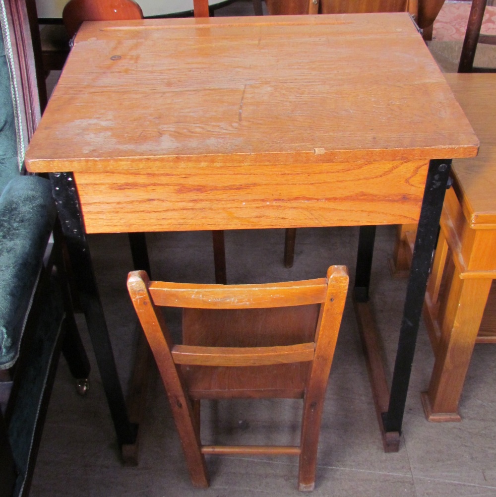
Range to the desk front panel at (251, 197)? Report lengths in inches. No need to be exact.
Measured from the camera, the desk front panel at (251, 197) is 50 inches away.

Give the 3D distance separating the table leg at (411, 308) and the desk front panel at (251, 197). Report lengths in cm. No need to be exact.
A string stretched from the table leg at (411, 308) to the desk front panel at (251, 197) would measure 34 centimeters.

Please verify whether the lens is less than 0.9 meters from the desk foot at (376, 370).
no

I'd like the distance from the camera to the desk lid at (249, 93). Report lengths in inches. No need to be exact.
From the lens, the desk lid at (249, 93) is about 52 inches away.

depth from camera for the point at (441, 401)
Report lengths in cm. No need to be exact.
The point at (441, 401) lies at roughly 167 centimeters from the camera.

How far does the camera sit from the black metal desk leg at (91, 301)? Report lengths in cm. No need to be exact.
Relative to the camera, the black metal desk leg at (91, 301) sits at a depth of 139 centimeters.

